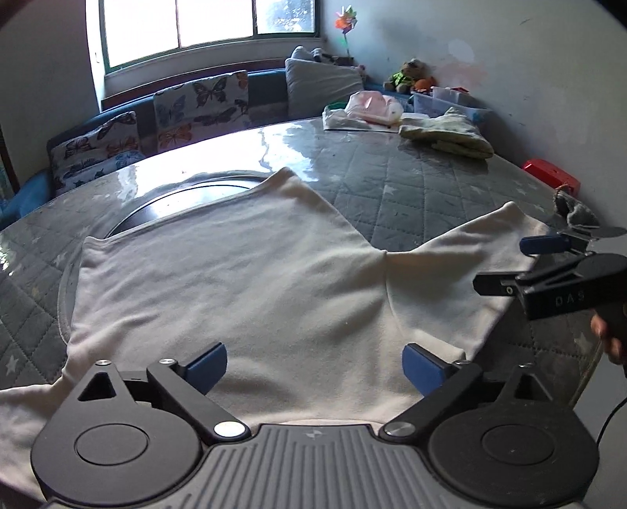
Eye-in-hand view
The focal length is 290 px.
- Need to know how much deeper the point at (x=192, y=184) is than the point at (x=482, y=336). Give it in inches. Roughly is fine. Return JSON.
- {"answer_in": 8}
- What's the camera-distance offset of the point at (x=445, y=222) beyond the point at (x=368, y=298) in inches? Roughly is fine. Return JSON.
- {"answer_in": 3}
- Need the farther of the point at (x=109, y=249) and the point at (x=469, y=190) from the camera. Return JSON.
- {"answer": "point at (x=469, y=190)"}
